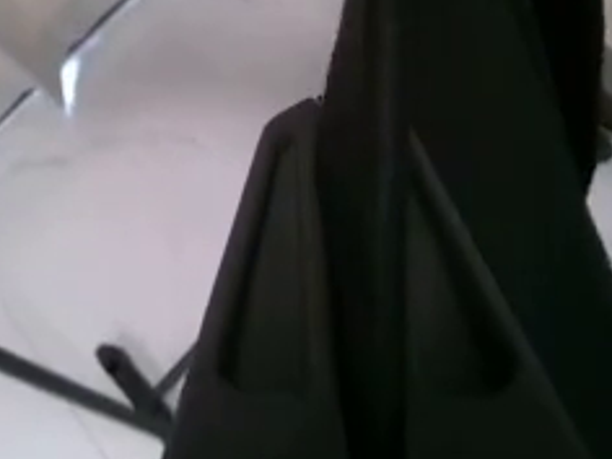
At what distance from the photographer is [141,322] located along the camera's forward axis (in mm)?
1375

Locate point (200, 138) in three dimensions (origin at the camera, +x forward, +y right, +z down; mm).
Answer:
(1491, -186, -162)

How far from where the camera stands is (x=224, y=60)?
1547 millimetres

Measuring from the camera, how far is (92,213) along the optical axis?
1.500 m

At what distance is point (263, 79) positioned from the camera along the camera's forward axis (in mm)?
1500

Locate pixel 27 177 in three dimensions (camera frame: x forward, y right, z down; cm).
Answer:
(158.9, -53.4, -9.9)

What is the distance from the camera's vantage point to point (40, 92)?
1.644m

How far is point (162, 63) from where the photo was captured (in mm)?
1598

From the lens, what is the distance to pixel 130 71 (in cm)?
161.3

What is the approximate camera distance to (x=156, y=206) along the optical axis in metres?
1.463

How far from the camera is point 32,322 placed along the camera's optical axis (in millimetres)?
1447
